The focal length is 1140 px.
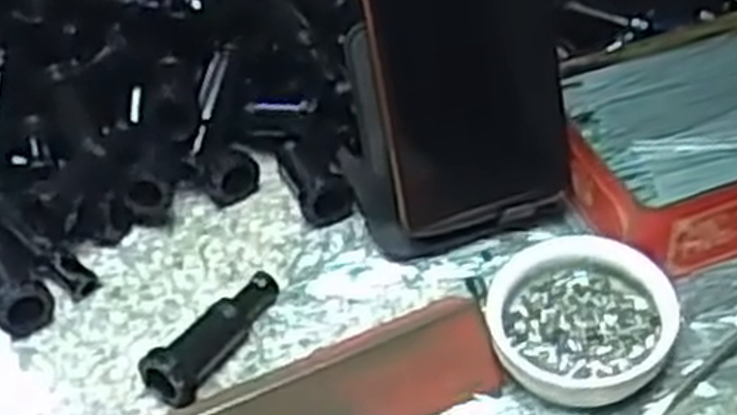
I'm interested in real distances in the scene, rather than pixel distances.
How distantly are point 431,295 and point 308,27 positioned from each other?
15.8cm

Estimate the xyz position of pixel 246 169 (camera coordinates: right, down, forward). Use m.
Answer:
(-0.057, -0.018, 0.535)

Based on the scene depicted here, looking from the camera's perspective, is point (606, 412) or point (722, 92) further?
point (722, 92)

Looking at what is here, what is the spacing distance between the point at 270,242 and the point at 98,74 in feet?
0.375

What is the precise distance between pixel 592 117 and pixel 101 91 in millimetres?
229

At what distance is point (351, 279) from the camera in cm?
50.1

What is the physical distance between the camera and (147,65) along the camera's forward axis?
0.546m

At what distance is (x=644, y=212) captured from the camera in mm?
462

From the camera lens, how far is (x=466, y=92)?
605mm

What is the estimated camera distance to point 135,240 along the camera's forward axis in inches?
20.79

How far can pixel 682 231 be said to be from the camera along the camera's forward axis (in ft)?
1.534

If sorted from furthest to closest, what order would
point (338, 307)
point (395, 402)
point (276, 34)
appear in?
point (276, 34)
point (338, 307)
point (395, 402)

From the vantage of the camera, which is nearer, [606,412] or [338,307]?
[606,412]

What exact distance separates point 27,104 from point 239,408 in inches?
7.54

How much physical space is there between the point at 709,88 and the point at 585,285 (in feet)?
0.388

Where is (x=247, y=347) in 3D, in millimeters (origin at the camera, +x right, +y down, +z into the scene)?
(-50, 58, 477)

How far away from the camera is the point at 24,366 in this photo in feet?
1.593

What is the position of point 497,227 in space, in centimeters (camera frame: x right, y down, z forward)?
(5.6, 0.9, 49.5)

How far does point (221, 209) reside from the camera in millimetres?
539

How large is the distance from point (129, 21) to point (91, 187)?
0.083 metres

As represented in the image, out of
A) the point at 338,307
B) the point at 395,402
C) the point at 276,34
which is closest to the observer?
the point at 395,402

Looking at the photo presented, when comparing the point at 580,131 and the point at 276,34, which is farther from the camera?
the point at 276,34

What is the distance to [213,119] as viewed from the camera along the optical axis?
0.538 meters
